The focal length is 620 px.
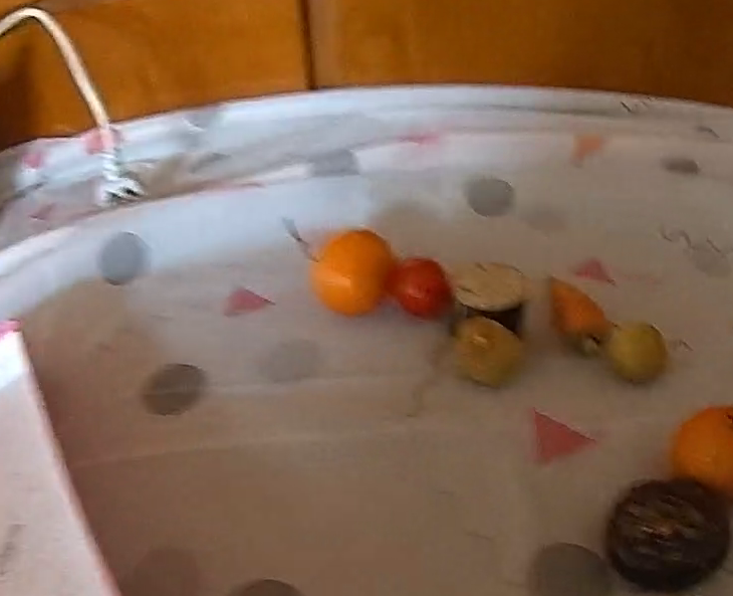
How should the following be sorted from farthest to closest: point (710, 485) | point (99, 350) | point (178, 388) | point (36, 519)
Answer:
1. point (99, 350)
2. point (178, 388)
3. point (36, 519)
4. point (710, 485)

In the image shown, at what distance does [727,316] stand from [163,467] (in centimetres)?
28.8

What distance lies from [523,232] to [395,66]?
21.0cm

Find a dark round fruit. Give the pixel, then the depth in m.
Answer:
[667,533], 0.172 m

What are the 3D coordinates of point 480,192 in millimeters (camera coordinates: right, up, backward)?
(68, 67, -378)

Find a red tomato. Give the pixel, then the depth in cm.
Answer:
(421,286), 28.8 cm

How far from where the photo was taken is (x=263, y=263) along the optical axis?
0.344m

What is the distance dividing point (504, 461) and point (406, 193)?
19.9 centimetres

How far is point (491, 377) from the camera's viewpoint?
0.254m

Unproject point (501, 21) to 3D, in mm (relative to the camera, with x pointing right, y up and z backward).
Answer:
(94, 226, -454)

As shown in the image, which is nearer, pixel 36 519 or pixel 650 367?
pixel 36 519

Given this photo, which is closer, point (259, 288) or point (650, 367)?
point (650, 367)

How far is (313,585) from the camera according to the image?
19.1 centimetres

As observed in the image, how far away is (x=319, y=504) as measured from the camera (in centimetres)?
21.8

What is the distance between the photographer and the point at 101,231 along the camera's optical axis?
0.348 meters

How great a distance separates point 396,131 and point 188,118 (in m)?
0.170

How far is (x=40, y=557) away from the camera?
0.206m

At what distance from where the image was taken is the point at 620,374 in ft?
0.843

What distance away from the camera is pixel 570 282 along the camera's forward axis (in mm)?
318
